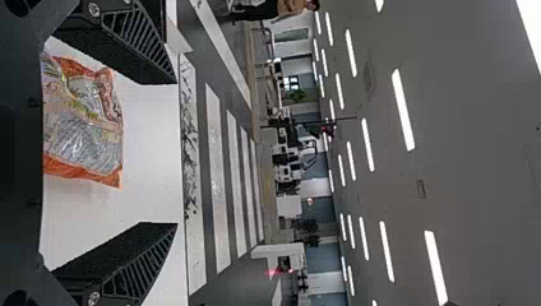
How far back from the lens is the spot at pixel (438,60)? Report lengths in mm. Around 3078 mm.
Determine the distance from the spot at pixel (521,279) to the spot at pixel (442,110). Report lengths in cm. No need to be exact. Around 176 cm.
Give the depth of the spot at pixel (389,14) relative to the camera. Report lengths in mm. Around 4340 mm.
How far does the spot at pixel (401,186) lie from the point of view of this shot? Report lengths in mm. Around 4707 mm.
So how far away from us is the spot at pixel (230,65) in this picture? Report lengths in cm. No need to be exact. Around 495 cm.
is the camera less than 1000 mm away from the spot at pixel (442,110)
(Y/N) N.
